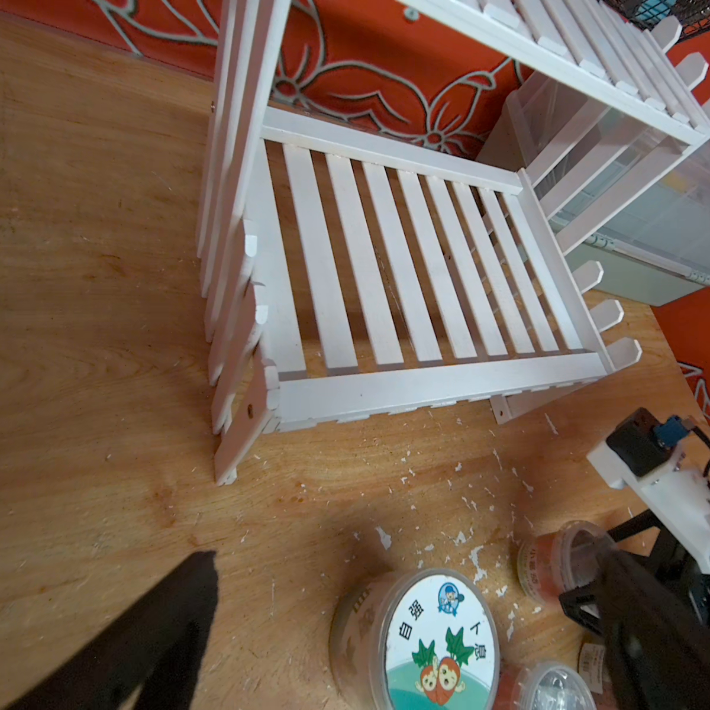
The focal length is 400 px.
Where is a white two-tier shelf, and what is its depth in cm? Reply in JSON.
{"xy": [410, 276], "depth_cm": 26.8}
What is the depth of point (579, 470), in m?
0.474
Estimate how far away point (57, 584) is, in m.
0.230
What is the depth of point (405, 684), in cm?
21.7
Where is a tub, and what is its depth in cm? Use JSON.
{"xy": [560, 560], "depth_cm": 34.2}
